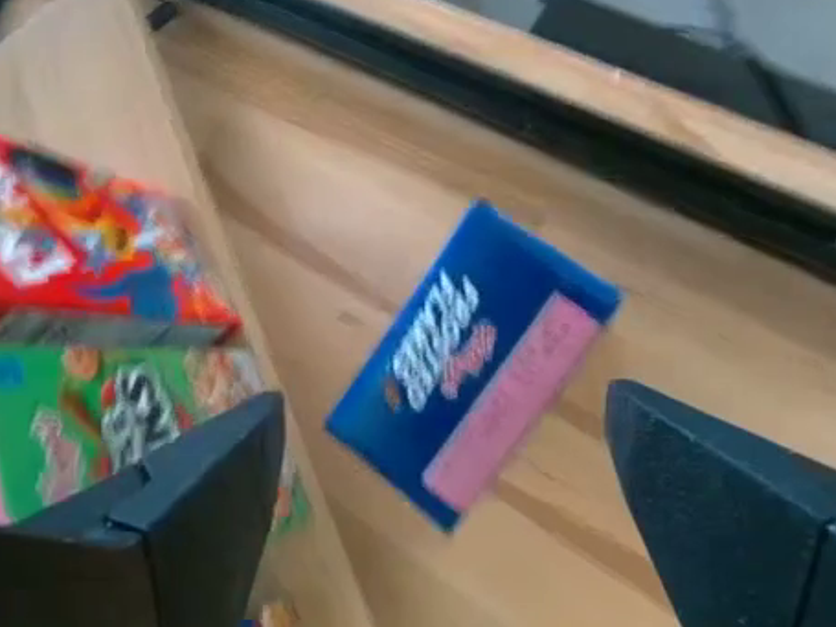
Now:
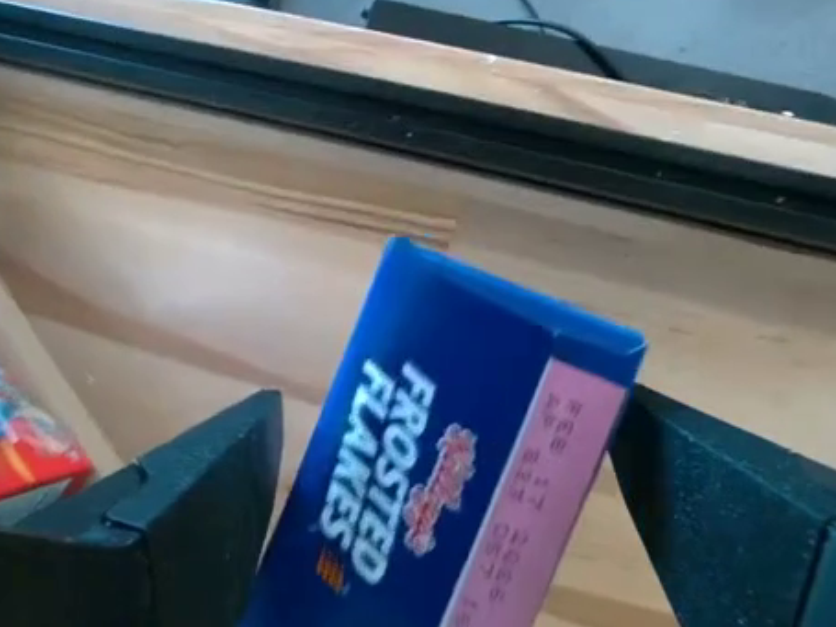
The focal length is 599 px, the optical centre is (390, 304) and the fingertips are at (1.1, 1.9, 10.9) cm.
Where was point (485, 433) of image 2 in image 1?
[502, 330]
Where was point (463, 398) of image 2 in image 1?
[495, 306]
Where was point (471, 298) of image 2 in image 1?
[513, 246]
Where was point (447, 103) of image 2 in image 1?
[565, 106]
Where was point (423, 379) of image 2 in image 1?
[472, 289]
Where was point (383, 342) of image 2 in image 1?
[454, 264]
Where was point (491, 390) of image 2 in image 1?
[513, 304]
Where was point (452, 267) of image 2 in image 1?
[509, 225]
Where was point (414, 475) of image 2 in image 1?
[454, 348]
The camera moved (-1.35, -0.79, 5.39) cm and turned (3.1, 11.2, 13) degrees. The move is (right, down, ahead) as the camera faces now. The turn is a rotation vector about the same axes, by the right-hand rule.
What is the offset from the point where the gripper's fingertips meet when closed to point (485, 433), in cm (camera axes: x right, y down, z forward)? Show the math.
Same point in image 1: (502, 330)
Lens distortion: small
Without the rotation = (502, 330) rotated by (-3.1, -11.2, -13) degrees = (391, 349)
Shift in x = 391 − 485 = -94 px
Pixels from centre = 391 − 390 = 1 px
Depth = (focal length × move right − pixels from centre × move ahead) / shift = (599 × (-1.35) − 1 × 5.39) / (-94) = (-808.65 − 5.39) / (-94) = -814.04 / (-94) = 8.7 cm
Right of the camera = (x − centre x) × depth / focal length = (485 − 390) × 8.7 / 599 = 1.4 cm
Down from the camera = (y − centre y) × depth / focal length = (433 − 304) × 8.7 / 599 = 1.9 cm
Offset = (right, down, depth) − fingertips = (1.4, 1.9, 8.7) − (1.1, 1.9, 10.9) = (0.3, 0.0, -2.2) cm
Is that point where the fingertips would close? yes
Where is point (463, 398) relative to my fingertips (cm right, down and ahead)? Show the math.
Same point in image 1: (495, 306)
Lens distortion: small
Without the rotation = (495, 306) rotated by (-3.1, -11.2, -13) degrees = (379, 328)
Shift in x = 379 − 463 = -84 px
Pixels from centre = 379 − 390 = -11 px
Depth = (focal length × move right − pixels from centre × move ahead) / shift = (599 × (-1.35) − (-11) × 5.39) / (-84) = (-808.65 − (-59.29)) / (-84) = -749.36 / (-84) = 8.9 cm
Right of the camera = (x − centre x) × depth / focal length = (463 − 390) × 8.9 / 599 = 1.1 cm
Down from the camera = (y − centre y) × depth / focal length = (398 − 304) × 8.9 / 599 = 1.4 cm
Offset = (right, down, depth) − fingertips = (1.1, 1.4, 8.9) − (1.1, 1.9, 10.9) = (0.0, -0.5, -2.0) cm
Is that point where the fingertips would close? maybe
